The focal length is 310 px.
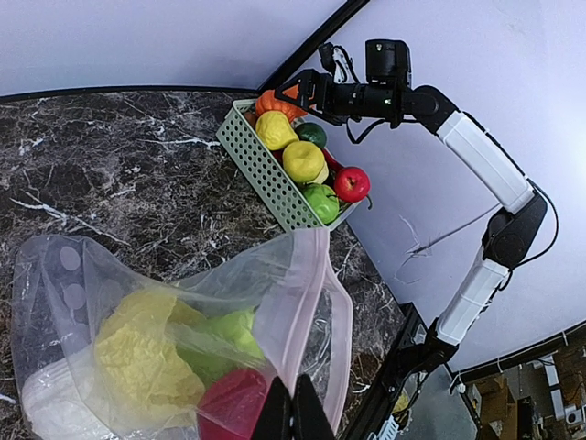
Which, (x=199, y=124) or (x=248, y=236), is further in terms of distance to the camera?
(x=199, y=124)

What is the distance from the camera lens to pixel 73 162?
1.185 ft

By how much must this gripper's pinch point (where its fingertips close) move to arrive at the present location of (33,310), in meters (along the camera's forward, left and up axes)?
(0.158, 0.270, -0.041)

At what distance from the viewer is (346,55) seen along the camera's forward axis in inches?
20.25

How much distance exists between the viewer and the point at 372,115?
468 millimetres

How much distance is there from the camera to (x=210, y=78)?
2.190ft

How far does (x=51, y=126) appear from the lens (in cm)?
35.4

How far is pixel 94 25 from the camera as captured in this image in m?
0.346

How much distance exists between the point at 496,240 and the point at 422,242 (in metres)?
0.344

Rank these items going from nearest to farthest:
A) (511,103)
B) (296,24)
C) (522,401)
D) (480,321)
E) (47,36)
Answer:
1. (47,36)
2. (511,103)
3. (296,24)
4. (480,321)
5. (522,401)

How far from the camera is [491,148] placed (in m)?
0.383

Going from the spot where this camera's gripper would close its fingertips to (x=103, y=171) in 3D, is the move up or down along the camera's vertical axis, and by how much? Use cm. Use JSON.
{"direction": "up", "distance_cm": 12.3}

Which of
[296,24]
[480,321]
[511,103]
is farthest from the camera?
[480,321]

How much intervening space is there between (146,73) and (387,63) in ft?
1.430

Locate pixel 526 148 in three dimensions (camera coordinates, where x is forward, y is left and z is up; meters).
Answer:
(0.545, -0.538, 0.161)

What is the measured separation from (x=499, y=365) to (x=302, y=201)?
72.9cm

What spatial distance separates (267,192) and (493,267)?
415 millimetres

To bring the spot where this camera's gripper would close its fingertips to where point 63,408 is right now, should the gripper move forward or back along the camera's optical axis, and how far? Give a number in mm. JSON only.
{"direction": "forward", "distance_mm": 123}

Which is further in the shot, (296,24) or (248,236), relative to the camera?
(296,24)

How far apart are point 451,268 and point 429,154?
29.1 cm

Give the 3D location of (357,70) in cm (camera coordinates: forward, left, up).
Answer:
(71.8, -18.3, 38.1)

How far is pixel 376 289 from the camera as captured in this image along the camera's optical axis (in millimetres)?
711

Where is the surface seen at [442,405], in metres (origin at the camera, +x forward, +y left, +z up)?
(0.666, -0.420, -0.491)

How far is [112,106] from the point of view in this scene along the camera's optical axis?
0.450 m

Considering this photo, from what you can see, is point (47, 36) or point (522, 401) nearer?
point (47, 36)

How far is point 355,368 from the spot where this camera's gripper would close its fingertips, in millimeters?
510

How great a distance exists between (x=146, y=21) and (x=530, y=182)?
2.177 feet
